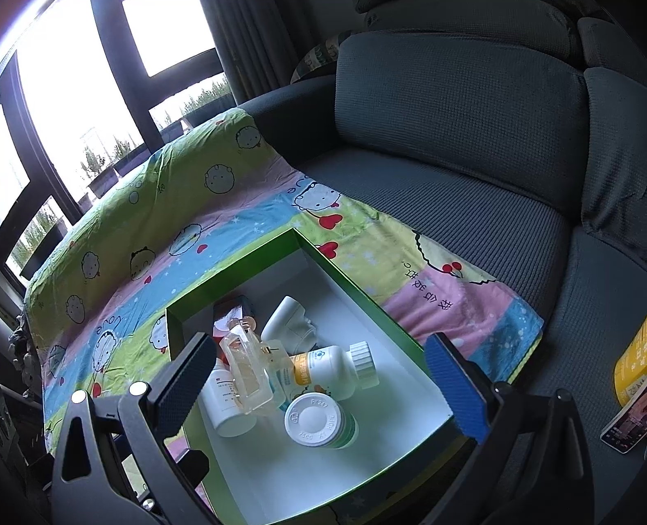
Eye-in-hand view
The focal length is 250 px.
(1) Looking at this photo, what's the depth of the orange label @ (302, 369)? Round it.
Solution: 20 cm.
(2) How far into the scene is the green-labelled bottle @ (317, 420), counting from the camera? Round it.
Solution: 14 cm.
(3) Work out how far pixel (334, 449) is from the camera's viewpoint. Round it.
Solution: 18 cm.
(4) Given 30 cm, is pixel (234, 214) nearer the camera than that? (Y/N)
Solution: N.
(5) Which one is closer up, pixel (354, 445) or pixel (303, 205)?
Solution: Pixel (354, 445).
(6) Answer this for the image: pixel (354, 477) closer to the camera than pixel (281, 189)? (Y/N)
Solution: Y.
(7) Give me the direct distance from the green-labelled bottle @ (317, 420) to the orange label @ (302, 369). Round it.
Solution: 6 cm.
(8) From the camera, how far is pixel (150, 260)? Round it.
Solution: 53 cm.
